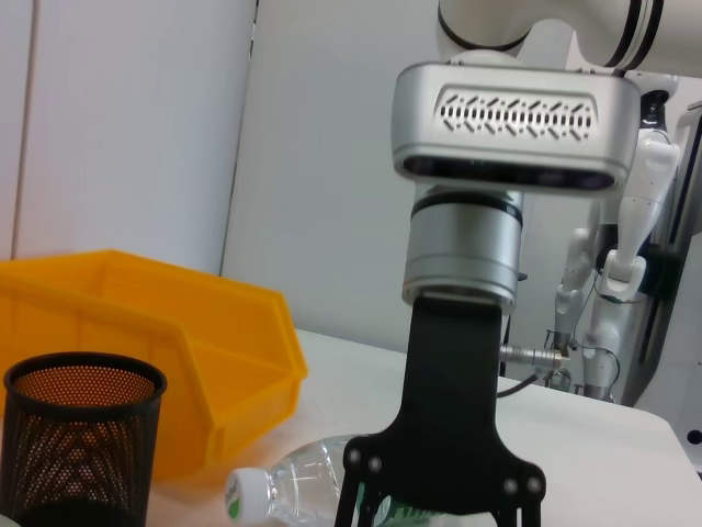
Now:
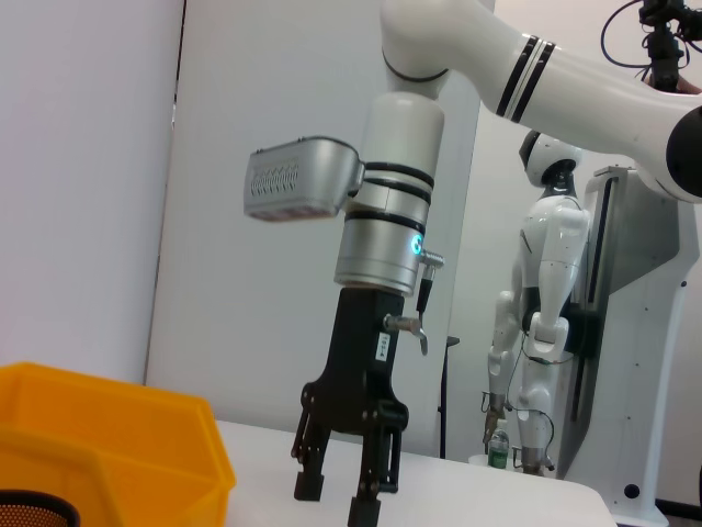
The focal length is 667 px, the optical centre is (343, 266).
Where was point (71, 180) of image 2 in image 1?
[157, 75]
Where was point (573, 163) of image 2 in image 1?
[665, 94]
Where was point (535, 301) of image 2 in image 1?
[613, 238]
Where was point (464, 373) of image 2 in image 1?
[529, 310]
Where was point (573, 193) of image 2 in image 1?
[663, 127]
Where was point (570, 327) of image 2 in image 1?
[648, 267]
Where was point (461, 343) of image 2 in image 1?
[529, 278]
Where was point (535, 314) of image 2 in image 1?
[612, 251]
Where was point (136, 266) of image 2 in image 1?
[214, 170]
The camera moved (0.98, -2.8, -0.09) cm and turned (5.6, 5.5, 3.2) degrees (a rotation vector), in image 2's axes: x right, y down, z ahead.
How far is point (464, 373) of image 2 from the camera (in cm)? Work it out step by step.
In image 1: (529, 310)
Lens distortion: small
With the camera's turn undone = (529, 310) rotated by (-5.6, -5.5, -3.2) degrees = (467, 366)
Parallax in y = 366 - 373 = -7 px, too small to triangulate
Depth: about 270.9 cm
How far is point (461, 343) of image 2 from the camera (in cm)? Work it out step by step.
In image 1: (529, 278)
Lens distortion: small
With the camera's turn undone = (529, 278) rotated by (-5.6, -5.5, -3.2) degrees = (465, 334)
Parallax in y = 334 - 343 = -9 px, too small to triangulate
Depth: about 270.8 cm
